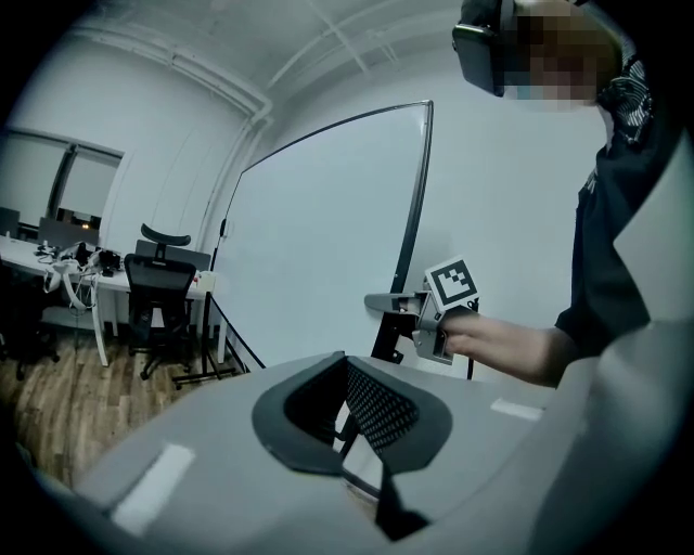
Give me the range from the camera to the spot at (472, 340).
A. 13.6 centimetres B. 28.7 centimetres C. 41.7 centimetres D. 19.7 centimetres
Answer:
D
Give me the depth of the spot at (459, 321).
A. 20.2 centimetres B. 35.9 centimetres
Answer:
A
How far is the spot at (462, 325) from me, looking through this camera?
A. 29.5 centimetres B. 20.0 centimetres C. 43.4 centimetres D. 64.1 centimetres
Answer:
B
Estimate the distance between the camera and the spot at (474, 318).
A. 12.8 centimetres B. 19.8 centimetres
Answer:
B
